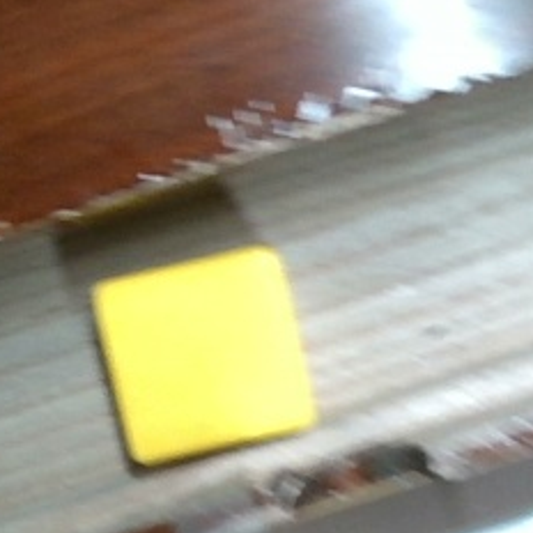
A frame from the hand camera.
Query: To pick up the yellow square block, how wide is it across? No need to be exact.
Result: 0.05 metres
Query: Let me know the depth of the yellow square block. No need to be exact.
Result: 0.23 metres
